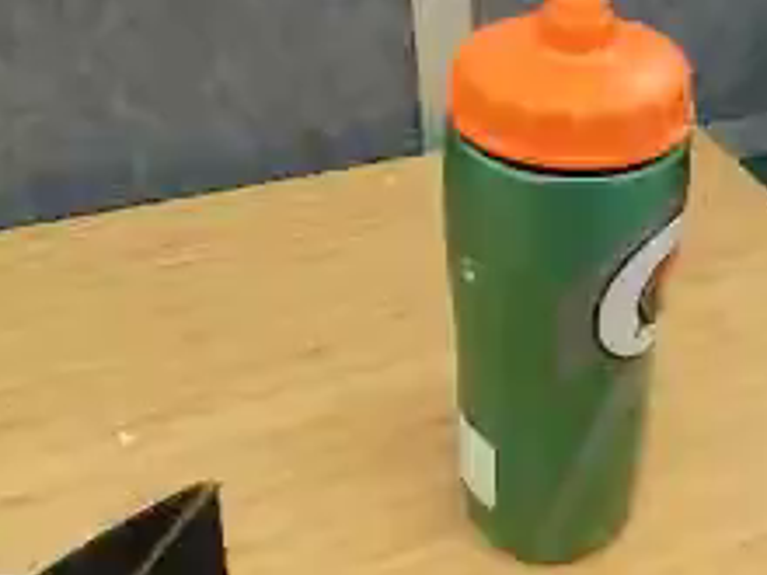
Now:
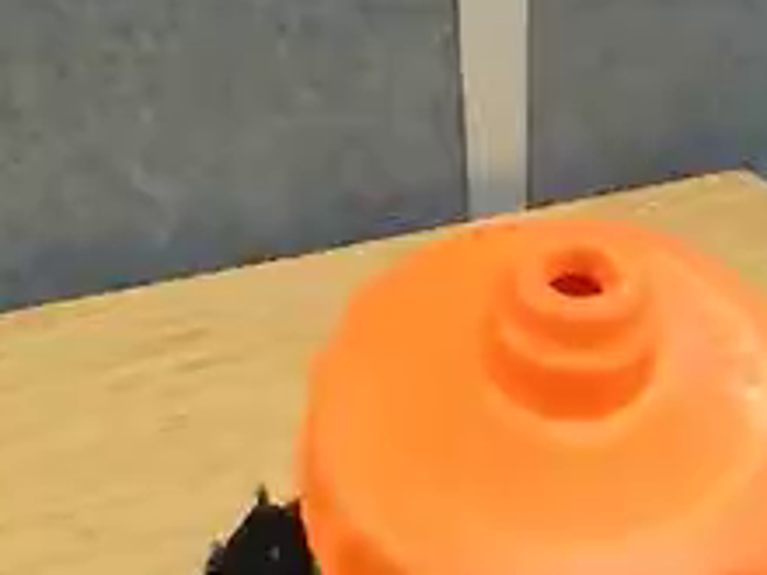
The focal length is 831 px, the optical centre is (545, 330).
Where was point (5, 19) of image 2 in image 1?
out of view
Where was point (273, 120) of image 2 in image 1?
[244, 56]
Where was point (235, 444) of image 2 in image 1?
[216, 322]
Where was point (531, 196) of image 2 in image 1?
hidden
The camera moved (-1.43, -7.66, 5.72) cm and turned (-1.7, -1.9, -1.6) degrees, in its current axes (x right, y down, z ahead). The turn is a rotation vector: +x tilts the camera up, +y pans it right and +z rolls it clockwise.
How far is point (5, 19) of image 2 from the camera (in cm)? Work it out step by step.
Match in image 1: out of view, so can't triangulate
Depth by eye: about 39.5 cm
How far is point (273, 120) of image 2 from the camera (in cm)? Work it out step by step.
Match in image 1: (244, 56)
Lens distortion: small
Corrected for the turn = (244, 56) rotated by (1.7, 1.9, 1.6) degrees = (280, 24)
Disparity in y = 24 - 120 = -96 px
Pixels from centre = 24 - 330 = -306 px
Depth = (focal length * move down - pixels from centre * move ahead) / disparity = (831 * (-7.66) - (-306) * 5.72) / (-96) = (-6365.46 - (-1750.32)) / (-96) = -4615.14 / (-96) = 48.1 cm
